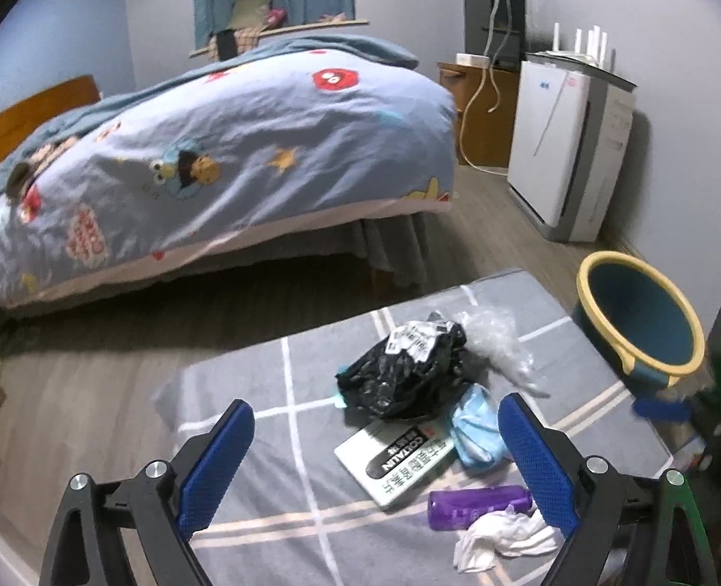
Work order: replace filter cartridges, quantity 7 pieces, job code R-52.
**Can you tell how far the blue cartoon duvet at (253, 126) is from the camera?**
46.6cm

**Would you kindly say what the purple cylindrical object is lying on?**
It is lying on the grey checked cloth.

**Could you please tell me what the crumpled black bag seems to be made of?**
Thin, shiny plastic.

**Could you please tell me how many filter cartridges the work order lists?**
The work order lists 7 pieces.

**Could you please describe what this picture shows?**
A bedroom with a cartoon-print bed in the background and a two-fingered gripper above a grey checked surface scattered with a black bag, a white box, a purple cylinder and other small items.

